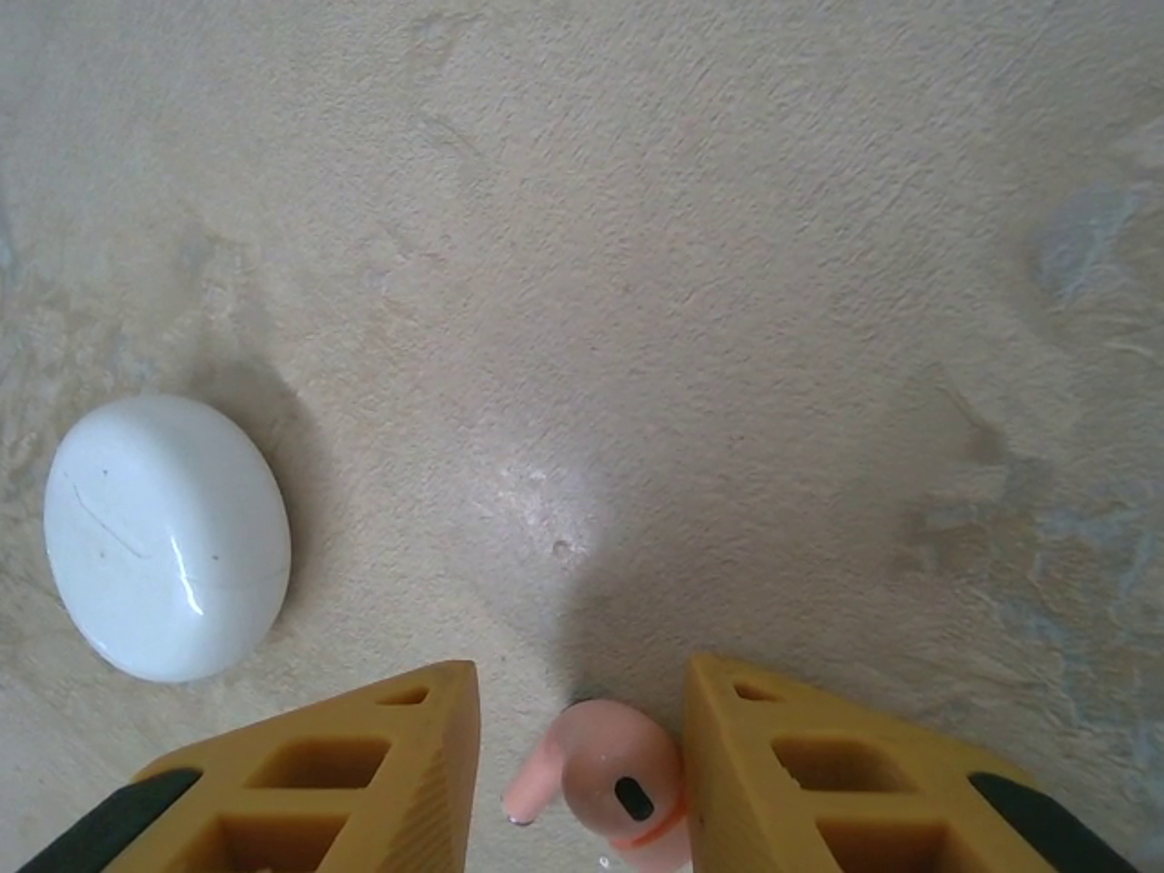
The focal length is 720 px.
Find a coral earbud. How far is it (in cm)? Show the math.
Location: (610, 795)
Edge pixels: (594, 834), (645, 713)
Size in the image = √((645 − 594)² + (834 − 713)²) = 131 px
Actual size ≈ 1.6 cm
Depth = focal length × actual size / size in the image = 720 × 1.6 / 131 = 8.8 cm
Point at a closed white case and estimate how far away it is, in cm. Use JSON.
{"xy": [168, 537], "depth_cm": 11.1}
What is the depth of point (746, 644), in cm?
9.1
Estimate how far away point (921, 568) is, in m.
0.080
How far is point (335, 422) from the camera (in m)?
0.118
